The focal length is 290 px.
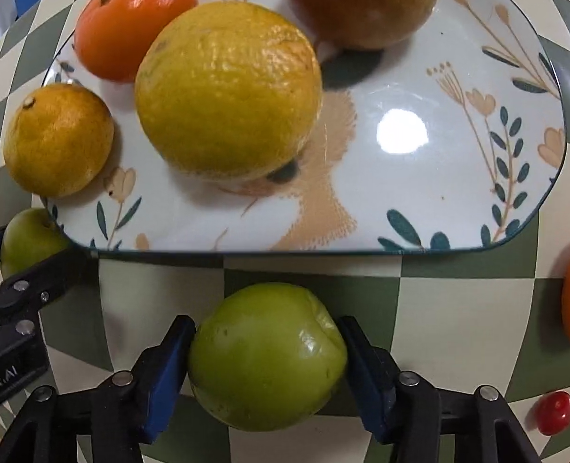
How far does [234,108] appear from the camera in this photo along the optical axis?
0.220 ft

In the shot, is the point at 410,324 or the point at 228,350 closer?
the point at 228,350

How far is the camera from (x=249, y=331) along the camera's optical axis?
0.084 meters

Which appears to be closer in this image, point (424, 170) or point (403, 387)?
point (403, 387)

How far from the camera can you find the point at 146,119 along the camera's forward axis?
71 millimetres

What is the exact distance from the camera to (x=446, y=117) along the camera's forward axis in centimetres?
10.3

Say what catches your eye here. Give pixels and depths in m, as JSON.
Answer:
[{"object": "green-and-cream checked tabletop", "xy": [455, 304], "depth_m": 0.114}, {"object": "orange mandarin", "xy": [132, 21], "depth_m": 0.079}, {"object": "smaller yellow citrus", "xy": [57, 141], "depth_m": 0.083}, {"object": "large yellow citrus", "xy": [229, 92], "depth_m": 0.065}, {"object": "round green apple", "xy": [267, 355], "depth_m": 0.081}]

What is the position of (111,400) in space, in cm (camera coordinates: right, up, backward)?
(-4.6, -4.5, -5.8)

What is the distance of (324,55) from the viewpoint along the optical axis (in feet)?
0.362

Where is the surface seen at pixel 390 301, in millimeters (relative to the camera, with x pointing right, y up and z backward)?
(46, -30, -118)

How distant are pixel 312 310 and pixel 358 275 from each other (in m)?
0.036

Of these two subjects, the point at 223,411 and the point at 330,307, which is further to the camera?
the point at 330,307

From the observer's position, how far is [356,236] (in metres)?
0.096

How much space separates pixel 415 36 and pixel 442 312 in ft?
0.419

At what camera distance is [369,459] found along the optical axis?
0.400ft

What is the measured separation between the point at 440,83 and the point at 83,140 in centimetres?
15.3

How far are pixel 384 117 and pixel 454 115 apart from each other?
3.3cm

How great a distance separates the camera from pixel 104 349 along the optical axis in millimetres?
143
